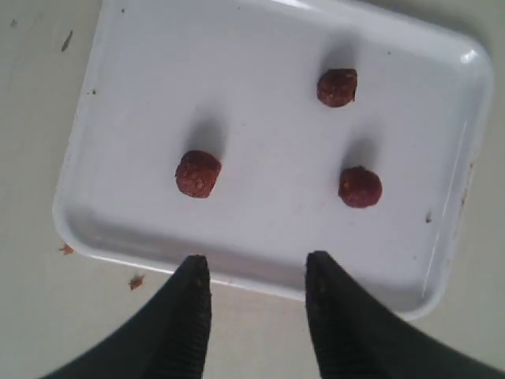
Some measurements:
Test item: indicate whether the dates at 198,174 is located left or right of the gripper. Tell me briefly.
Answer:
From what I can see, left.
